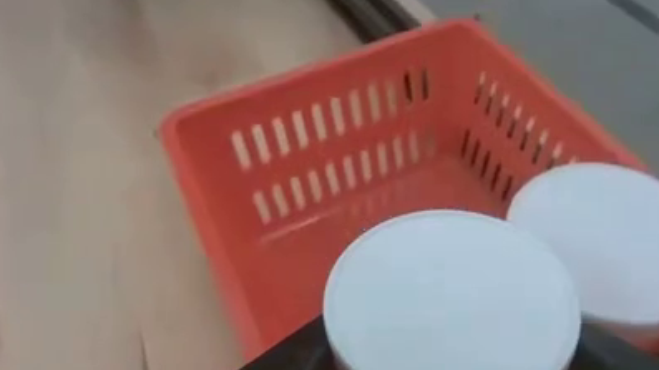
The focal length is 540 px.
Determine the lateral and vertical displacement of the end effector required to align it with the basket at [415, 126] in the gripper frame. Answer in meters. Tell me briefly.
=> Go 0.002 m left and 0.023 m up.
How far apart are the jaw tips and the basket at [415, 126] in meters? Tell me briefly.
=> Around 0.121 m, I'd say.
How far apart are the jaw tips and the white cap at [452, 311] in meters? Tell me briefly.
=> Around 0.017 m, I'd say.
